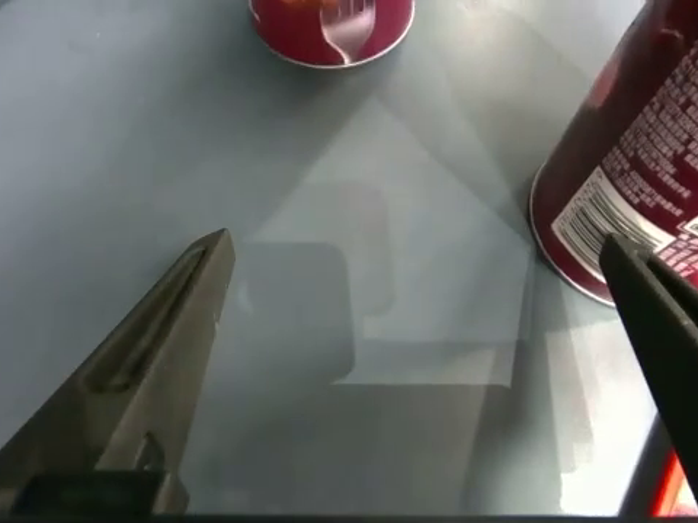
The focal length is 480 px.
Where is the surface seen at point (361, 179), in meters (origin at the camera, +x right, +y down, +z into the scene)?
(0.005, -0.028, 0.163)

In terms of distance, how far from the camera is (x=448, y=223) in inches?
6.06

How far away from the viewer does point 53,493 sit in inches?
2.51

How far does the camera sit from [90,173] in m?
0.171

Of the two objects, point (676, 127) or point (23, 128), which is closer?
point (676, 127)

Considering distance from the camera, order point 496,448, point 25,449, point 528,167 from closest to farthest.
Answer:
point 25,449 < point 496,448 < point 528,167

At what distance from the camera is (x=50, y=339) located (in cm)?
14.9

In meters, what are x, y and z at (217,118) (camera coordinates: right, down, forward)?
(-0.047, -0.052, 0.177)

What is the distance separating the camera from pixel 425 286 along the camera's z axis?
0.480 feet

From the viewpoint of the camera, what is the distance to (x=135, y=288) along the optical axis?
0.153 meters

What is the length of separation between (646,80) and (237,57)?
0.479ft

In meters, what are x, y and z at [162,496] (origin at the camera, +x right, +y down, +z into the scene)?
(-0.025, 0.031, 0.065)

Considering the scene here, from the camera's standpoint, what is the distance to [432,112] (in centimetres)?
17.1

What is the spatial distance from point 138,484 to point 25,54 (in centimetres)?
19.4

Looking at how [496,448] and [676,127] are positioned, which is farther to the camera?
[496,448]

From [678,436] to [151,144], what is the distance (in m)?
0.176

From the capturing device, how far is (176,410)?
9.2 cm

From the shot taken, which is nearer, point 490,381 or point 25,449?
point 25,449

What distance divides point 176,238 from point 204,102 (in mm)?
55

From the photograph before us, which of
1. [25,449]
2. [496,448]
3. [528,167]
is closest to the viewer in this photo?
[25,449]

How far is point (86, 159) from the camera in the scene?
0.173 metres

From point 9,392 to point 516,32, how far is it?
21.0cm

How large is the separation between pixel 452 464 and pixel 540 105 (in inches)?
4.96
